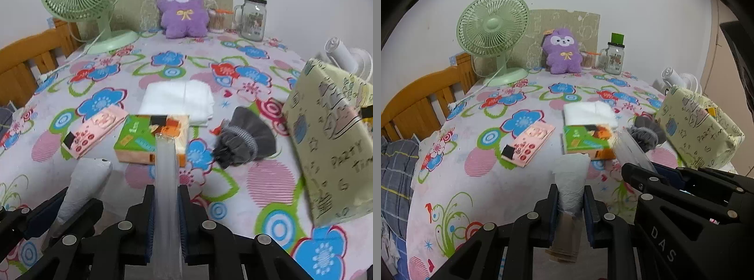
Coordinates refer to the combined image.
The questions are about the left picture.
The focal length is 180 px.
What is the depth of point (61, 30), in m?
0.454
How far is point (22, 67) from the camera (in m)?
0.548
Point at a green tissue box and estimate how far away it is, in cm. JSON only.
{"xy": [149, 138], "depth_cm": 17.2}
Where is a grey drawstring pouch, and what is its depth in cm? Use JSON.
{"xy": [245, 138], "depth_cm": 14.9}
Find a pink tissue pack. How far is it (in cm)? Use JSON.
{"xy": [94, 132], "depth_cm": 21.0}
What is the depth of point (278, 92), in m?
0.250
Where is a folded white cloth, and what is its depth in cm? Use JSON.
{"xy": [178, 98], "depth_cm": 21.5}
